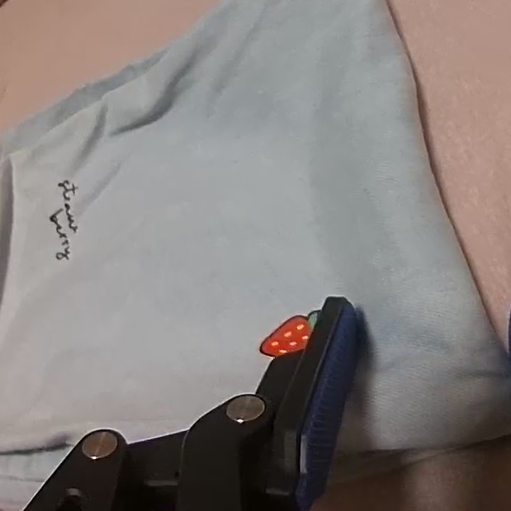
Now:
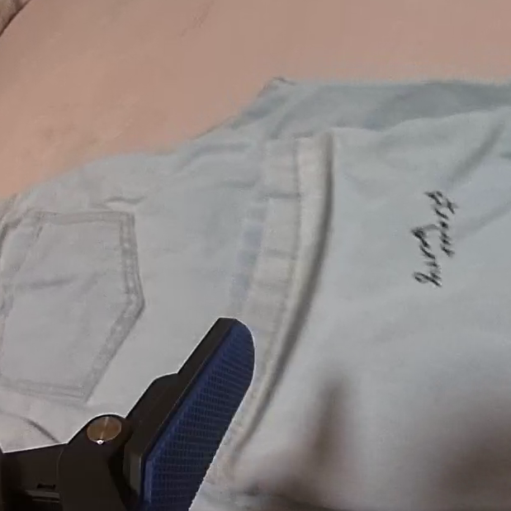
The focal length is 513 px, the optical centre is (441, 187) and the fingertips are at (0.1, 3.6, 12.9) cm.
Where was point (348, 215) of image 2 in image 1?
[20, 219]
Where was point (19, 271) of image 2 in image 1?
out of view
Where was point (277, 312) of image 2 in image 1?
out of view
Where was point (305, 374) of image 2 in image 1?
out of view
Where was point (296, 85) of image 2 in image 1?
[9, 130]
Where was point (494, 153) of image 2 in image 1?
[104, 134]
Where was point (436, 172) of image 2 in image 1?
[65, 165]
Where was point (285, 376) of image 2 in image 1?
out of view
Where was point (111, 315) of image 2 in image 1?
out of view
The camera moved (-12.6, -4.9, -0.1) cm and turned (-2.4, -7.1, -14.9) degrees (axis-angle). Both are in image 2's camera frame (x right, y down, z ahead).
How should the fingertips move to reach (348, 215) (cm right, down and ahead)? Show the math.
Match in image 1: (20, 219)
Lens distortion: too large to triangulate
Estimated depth ≈ 19.0 cm
Right of the camera = (x − centre x) × depth / focal length = (348 − 441) × 19.0 / 513 = -3.4 cm
Down from the camera = (y − centre y) × depth / focal length = (215 − 187) × 19.0 / 513 = 1.0 cm
From the fingertips = (right, down, depth) − fingertips = (-3.4, 1.0, 19.0) − (0.1, 3.6, 12.9) = (-3.5, -2.6, 6.1) cm
Would closing now pinch that exact spot? no
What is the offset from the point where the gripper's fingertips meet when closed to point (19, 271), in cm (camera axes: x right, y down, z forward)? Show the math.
Match in image 1: out of view, so can't triangulate
Estimated depth ≈ 21.2 cm
Right of the camera ≈ -23.8 cm
Down from the camera ≈ 4.7 cm
From the fingertips = (right, down, depth) − fingertips = (-23.8, 4.7, 21.2) − (0.1, 3.6, 12.9) = (-23.9, 1.1, 8.3) cm
Would closing now pinch that exact spot? no
